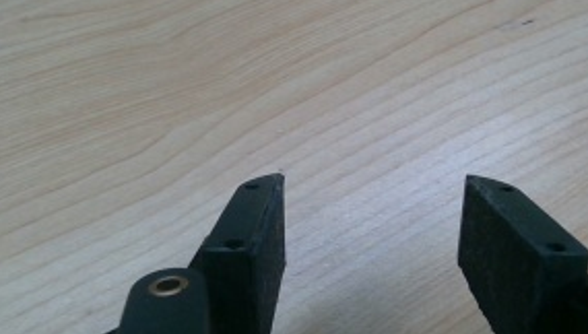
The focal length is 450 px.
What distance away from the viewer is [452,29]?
18.8cm

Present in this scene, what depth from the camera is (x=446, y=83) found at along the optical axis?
171 mm

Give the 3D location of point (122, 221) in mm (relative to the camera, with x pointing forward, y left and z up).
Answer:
(148, 55, -18)

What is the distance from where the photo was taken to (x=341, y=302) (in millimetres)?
127

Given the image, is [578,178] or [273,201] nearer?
[273,201]

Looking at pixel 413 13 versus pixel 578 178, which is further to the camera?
pixel 413 13

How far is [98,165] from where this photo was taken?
0.162m

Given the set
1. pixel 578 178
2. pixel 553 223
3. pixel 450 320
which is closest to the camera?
pixel 553 223

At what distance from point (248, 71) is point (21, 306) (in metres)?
0.111

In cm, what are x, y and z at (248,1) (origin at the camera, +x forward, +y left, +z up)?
(20.8, 2.0, 7.5)

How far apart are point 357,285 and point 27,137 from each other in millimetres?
131

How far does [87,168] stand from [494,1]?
181mm

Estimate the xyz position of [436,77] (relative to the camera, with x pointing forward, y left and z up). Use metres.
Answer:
(0.173, -0.056, 0.035)

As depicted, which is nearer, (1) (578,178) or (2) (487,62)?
(1) (578,178)

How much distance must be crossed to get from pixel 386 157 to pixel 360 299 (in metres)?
0.051

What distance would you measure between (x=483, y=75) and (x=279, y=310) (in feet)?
0.390

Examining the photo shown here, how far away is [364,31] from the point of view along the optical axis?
0.626 ft

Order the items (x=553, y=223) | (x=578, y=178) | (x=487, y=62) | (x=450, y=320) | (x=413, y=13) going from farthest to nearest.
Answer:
1. (x=413, y=13)
2. (x=487, y=62)
3. (x=578, y=178)
4. (x=450, y=320)
5. (x=553, y=223)

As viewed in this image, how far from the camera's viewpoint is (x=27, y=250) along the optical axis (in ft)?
0.476

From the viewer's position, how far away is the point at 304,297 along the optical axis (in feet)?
0.421

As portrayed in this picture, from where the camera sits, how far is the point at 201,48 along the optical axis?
0.192m

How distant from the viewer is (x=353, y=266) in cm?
13.2
